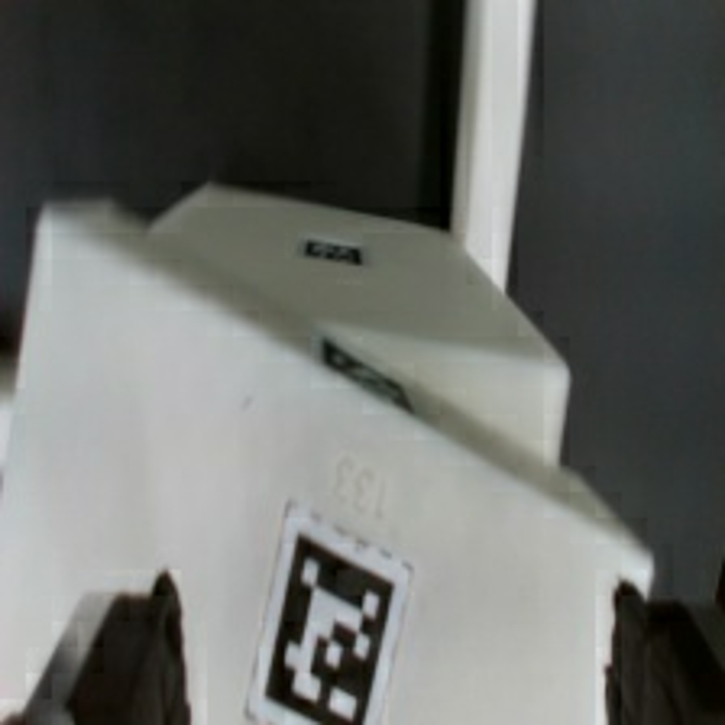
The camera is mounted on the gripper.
<question>Quick one: depth of the white cabinet at [292, 357]? No need to be exact.</question>
<answer>10cm</answer>
<question>how far away is pixel [208, 480] from the camera in this shot
No need to be exact.</question>
<answer>10cm</answer>
<question>Camera-to-pixel [37, 299] range? No need to be exact.</question>
<answer>9cm</answer>
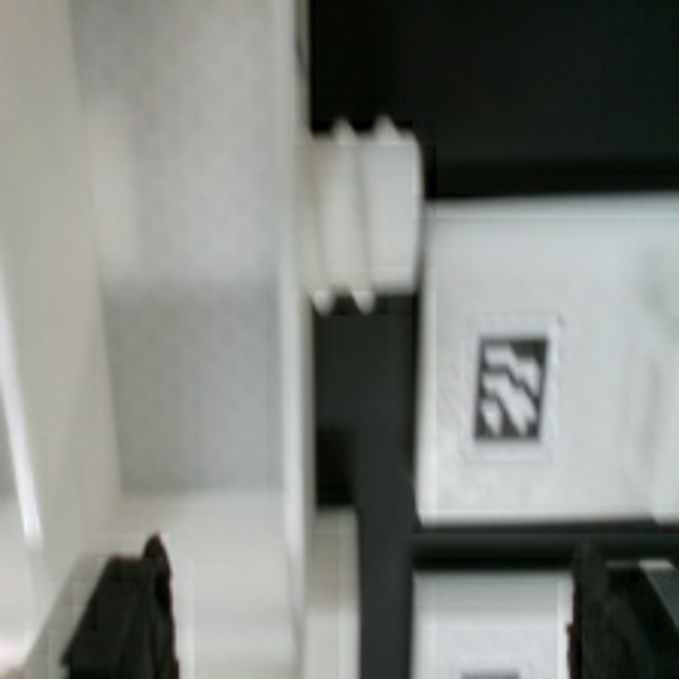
<question>Quick one: depth of the ribbed white peg at [365, 207]? No need to be exact.</question>
<answer>10cm</answer>
<question>how far away is the tagged white panel at [516, 389] from the camera in this shot
No need to be exact.</question>
<answer>14cm</answer>
<question>Camera-to-pixel [616, 174] range? No need to be exact.</question>
<answer>14cm</answer>
